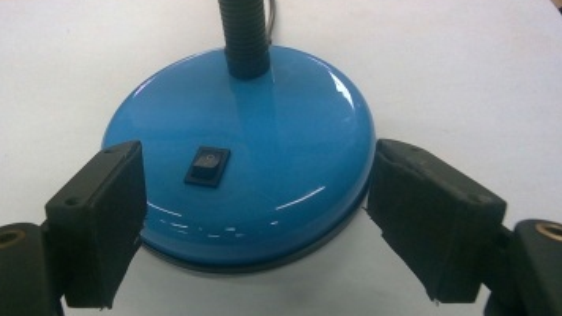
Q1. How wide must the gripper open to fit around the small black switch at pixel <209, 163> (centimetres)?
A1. I'd estimate 1.3 cm.

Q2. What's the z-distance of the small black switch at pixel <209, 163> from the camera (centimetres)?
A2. 15.0 cm or so.

